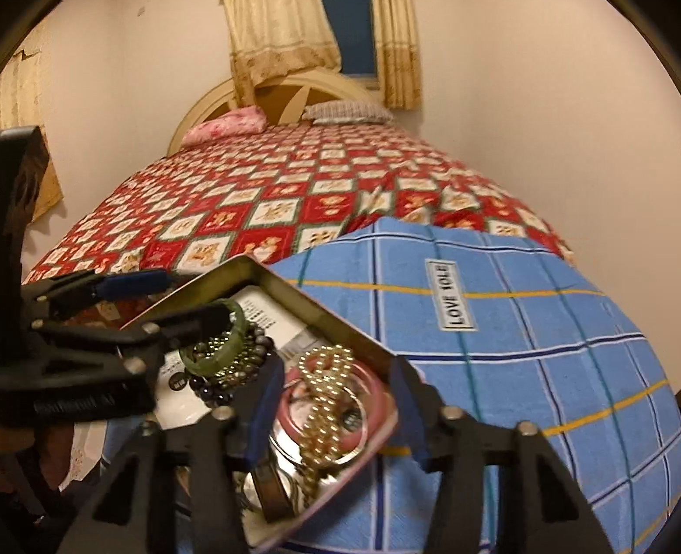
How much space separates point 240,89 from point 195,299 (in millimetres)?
2142

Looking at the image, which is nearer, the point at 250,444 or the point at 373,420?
the point at 250,444

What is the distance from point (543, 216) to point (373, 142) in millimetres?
1074

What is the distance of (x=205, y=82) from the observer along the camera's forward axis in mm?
1533

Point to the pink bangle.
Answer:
[376, 422]

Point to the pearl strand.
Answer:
(326,389)

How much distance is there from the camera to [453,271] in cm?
28.9

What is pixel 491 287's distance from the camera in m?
0.267

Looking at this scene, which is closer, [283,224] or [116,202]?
[283,224]

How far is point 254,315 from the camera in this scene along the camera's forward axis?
9.60 inches

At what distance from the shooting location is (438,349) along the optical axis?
0.214m

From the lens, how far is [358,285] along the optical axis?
27.5 centimetres

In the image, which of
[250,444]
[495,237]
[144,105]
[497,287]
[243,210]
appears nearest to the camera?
[250,444]

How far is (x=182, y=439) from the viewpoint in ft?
0.201

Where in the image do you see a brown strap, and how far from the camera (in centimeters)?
(272, 494), 11.3 centimeters

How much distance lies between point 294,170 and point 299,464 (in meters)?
0.686

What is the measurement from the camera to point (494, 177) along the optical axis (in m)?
1.630

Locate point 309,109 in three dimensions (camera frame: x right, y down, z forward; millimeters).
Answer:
(-209, -1180, 1610)

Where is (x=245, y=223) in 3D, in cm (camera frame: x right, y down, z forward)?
(-15.8, -9.1, 42.3)

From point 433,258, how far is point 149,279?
283mm
